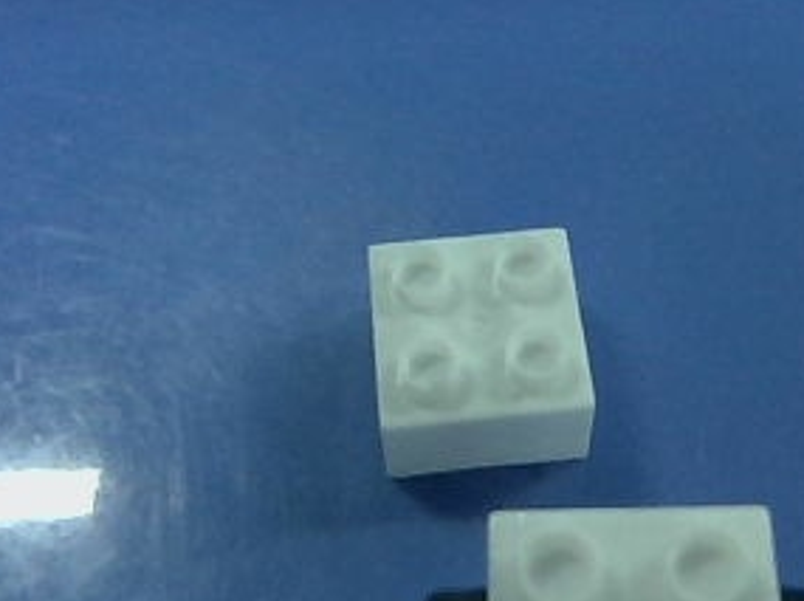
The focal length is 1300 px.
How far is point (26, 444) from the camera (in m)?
0.206
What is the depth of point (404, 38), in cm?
25.7
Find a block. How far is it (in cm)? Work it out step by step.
Pixel: (475, 314)
Endpoints: (469, 238), (492, 463)
Apparent span = sqrt((492 - 469)^2 + (463 - 238)^2) = 226 px
Real span: about 3.5 cm
Depth = focal length * real span / apparent span = 1300 * 3.5 / 226 = 20.1 cm
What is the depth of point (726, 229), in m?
0.235
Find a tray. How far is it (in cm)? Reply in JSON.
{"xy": [136, 1], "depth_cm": 25.9}
